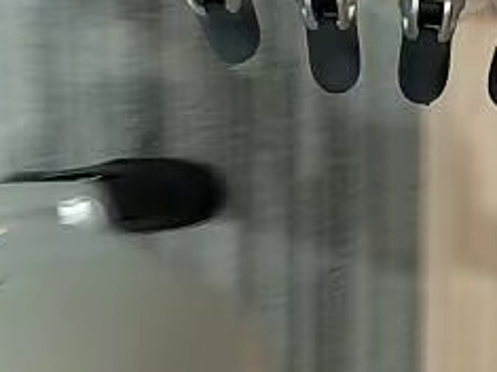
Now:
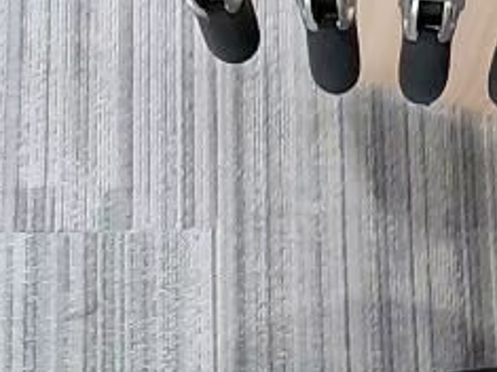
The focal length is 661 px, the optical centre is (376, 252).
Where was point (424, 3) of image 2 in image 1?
on the gripper
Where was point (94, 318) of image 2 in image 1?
out of view
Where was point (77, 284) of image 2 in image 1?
out of view
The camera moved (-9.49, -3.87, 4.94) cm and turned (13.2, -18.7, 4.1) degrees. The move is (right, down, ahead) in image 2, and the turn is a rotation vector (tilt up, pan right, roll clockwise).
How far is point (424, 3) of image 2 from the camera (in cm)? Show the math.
In image 1: it moves with the camera, so can't triangulate
Depth by eye ≈ 16.4 cm
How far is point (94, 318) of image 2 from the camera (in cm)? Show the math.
In image 1: out of view, so can't triangulate
Depth by eye ≈ 58.6 cm
